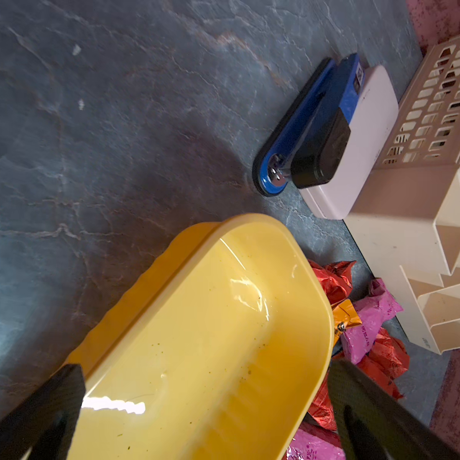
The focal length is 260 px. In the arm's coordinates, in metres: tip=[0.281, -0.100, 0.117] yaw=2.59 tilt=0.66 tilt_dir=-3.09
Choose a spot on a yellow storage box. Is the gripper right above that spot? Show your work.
Yellow storage box: pixel (239, 310)
Where the gripper would land: (126, 288)
Error right in the picture ≈ 0.101 m
Error up in the picture ≈ -0.038 m
Picture right, in the arm's axes = (cos(yaw), sin(yaw)) = (cos(2.59), sin(2.59)) = (-0.852, 0.524)
Picture up, in the arm's axes = (-sin(yaw), cos(yaw)) = (-0.524, -0.852)
Move = error right × picture right + error up × picture up = 0.101 × (-0.852, 0.524) + (-0.038) × (-0.524, -0.852) = (-0.066, 0.085) m
New position = tip + move = (0.281, -0.100) + (-0.066, 0.085) = (0.215, -0.015) m
Distance to move = √((-0.066)² + 0.085²) = 0.108 m
Lined up (within 0.02 m)? 0.108 ≥ 0.02, so no
